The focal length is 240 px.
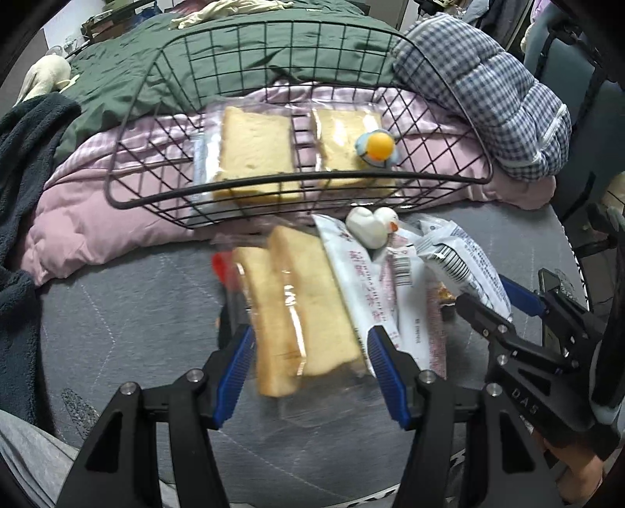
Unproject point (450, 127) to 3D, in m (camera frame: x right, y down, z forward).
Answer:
(0.197, -0.191, 0.256)

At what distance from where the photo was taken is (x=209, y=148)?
20.0cm

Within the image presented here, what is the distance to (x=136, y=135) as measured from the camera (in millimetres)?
222

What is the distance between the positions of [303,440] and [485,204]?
37.7 centimetres

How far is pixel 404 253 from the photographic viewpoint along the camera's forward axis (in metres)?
0.207

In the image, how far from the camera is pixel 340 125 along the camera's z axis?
0.230 m

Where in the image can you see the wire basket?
(296,183)

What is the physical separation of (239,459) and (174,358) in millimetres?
119

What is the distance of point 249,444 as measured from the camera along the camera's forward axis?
0.174 metres

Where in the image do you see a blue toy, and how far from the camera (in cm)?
[377,150], 19.1 cm

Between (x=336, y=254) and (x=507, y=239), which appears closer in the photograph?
(x=336, y=254)

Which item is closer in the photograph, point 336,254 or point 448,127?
point 336,254

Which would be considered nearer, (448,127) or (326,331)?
(326,331)

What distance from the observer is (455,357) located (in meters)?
0.215

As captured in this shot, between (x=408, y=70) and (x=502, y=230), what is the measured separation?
0.273 metres

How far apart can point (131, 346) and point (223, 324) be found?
0.377ft

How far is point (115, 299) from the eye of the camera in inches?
8.03

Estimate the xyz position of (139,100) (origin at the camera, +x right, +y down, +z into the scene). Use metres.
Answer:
(-0.228, -0.217, 0.202)

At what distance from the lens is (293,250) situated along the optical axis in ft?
0.624
